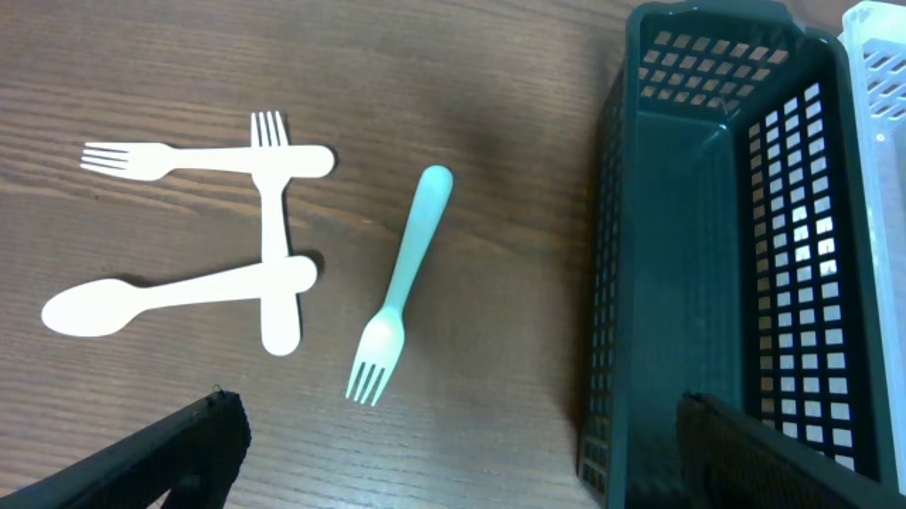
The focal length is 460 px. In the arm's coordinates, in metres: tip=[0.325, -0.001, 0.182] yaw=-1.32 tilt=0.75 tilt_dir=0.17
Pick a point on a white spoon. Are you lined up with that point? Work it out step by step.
White spoon: pixel (92, 310)
Where the gripper would land if lowered straight down: (429, 401)
Offset right in the image ≈ -0.202 m
Offset up in the image ≈ 0.050 m
Image right, in the arm's axes = (cos(yaw), sin(yaw)) = (cos(-1.32), sin(-1.32)) = (0.248, -0.969)
Image up, in the arm's axes = (-sin(yaw), cos(yaw)) = (0.969, 0.248)
Move = offset right * image right + offset up * image up = -0.202 * (0.248, -0.969) + 0.050 * (0.969, 0.248) = (-0.002, 0.208) m
Goal = tip + move = (0.325, -0.001) + (-0.002, 0.208) = (0.323, 0.207) m
Length of the move = sqrt((-0.002)^2 + 0.208^2) = 0.208 m
Lined up (within 0.02 m)? 0.208 >= 0.02, so no
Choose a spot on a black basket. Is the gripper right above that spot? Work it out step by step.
Black basket: pixel (734, 318)
Where the gripper would land if lowered straight down: (429, 401)
Offset right in the image ≈ 0.199 m
Offset up in the image ≈ 0.053 m
Image right, in the arm's axes = (cos(yaw), sin(yaw)) = (cos(-1.32), sin(-1.32)) = (0.248, -0.969)
Image up, in the arm's axes = (-sin(yaw), cos(yaw)) = (0.969, 0.248)
Move = offset right * image right + offset up * image up = 0.199 * (0.248, -0.969) + 0.053 * (0.969, 0.248) = (0.101, -0.180) m
Goal = tip + move = (0.325, -0.001) + (0.101, -0.180) = (0.426, -0.181) m
Length of the move = sqrt(0.101^2 + (-0.180)^2) = 0.206 m
Lined up (within 0.02 m)? 0.206 >= 0.02, so no
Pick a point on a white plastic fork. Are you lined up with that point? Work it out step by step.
White plastic fork: pixel (136, 161)
Where the gripper would land if lowered straight down: (429, 401)
Offset right in the image ≈ -0.198 m
Offset up in the image ≈ 0.150 m
Image right, in the arm's axes = (cos(yaw), sin(yaw)) = (cos(-1.32), sin(-1.32)) = (0.248, -0.969)
Image up, in the arm's axes = (-sin(yaw), cos(yaw)) = (0.969, 0.248)
Move = offset right * image right + offset up * image up = -0.198 * (0.248, -0.969) + 0.150 * (0.969, 0.248) = (0.096, 0.229) m
Goal = tip + move = (0.325, -0.001) + (0.096, 0.229) = (0.421, 0.228) m
Length of the move = sqrt(0.096^2 + 0.229^2) = 0.248 m
Lined up (within 0.02 m)? 0.248 >= 0.02, so no
